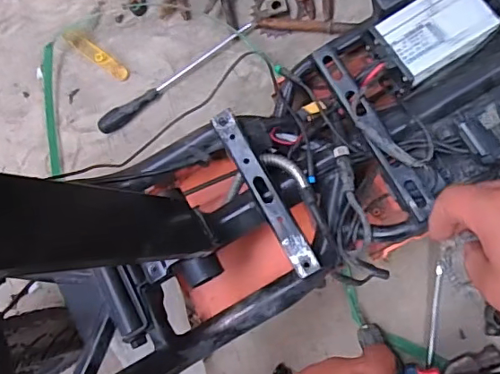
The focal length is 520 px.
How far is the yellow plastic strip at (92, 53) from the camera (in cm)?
91.7
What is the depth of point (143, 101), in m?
0.86
